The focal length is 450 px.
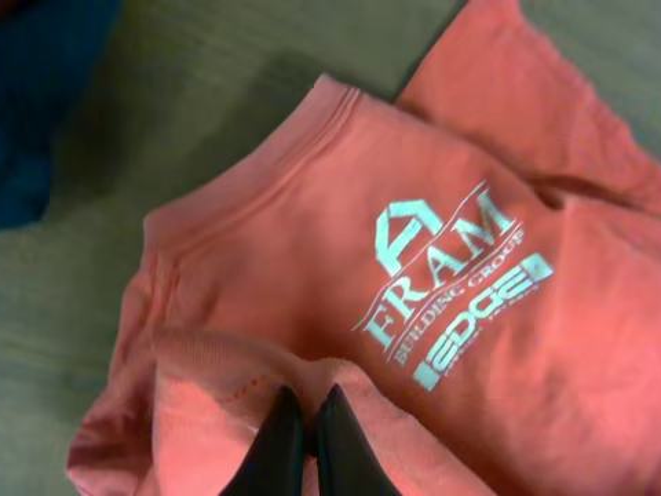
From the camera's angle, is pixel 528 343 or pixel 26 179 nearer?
pixel 26 179

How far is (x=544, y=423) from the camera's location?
0.27m

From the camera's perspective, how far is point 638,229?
0.28 m

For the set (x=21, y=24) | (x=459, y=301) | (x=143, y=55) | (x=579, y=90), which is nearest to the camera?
(x=21, y=24)

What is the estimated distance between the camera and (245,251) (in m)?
0.22

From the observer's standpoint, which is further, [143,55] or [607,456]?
[607,456]

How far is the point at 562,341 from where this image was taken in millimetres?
272

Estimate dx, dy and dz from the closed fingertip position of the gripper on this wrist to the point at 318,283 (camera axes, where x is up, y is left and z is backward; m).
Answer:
(0.016, 0.002, -0.136)

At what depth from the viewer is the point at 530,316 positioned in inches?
10.22

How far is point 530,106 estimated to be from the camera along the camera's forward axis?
0.29 metres

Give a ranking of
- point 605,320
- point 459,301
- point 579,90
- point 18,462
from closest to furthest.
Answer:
point 18,462 < point 459,301 < point 605,320 < point 579,90

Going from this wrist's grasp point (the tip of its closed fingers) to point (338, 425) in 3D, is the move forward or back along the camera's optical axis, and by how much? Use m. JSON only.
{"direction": "back", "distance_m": 0.022}

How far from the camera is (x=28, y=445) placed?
0.19 meters

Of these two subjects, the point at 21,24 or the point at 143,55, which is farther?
the point at 143,55

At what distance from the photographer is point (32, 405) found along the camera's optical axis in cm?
19.3

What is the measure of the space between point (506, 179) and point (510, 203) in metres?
0.01

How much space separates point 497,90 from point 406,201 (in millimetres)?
115

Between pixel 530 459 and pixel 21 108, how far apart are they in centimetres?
31.2

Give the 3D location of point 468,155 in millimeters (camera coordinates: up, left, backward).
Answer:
(48, -71, -232)

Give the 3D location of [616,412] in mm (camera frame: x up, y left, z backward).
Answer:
(-106, -183, -291)

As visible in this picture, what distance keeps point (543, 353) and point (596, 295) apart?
48 millimetres

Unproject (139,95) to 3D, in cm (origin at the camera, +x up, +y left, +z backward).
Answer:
(7.6, 9.5, -21.8)

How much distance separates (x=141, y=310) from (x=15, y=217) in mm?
65

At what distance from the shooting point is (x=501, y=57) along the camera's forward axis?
28.8 centimetres

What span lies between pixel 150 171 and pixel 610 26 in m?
0.33

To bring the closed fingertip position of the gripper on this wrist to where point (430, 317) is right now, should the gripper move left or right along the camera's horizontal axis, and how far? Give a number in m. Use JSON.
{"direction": "right", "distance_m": 0.060}

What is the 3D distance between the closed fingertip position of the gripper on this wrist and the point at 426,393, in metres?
0.17
